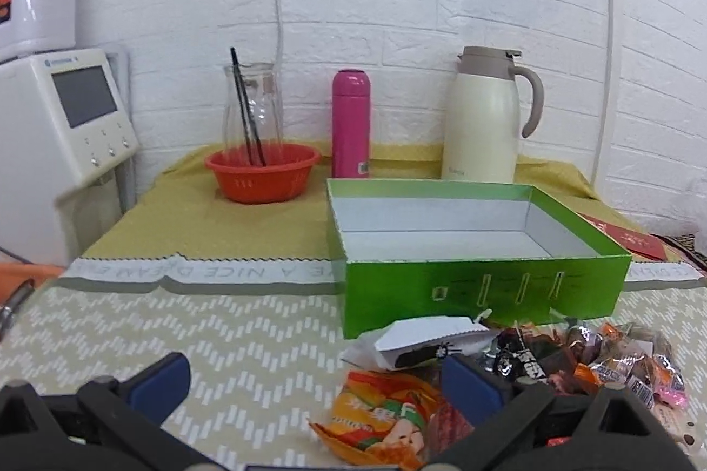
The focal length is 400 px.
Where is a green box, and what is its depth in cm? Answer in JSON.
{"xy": [413, 247], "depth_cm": 45.7}
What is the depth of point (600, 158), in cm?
69.1
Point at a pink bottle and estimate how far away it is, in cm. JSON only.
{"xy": [349, 133], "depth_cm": 61.2}
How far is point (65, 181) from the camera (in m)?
0.487
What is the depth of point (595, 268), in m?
0.295
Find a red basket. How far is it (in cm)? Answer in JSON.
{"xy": [284, 181], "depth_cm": 56.4}
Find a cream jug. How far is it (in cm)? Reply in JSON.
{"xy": [481, 120], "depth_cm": 57.2}
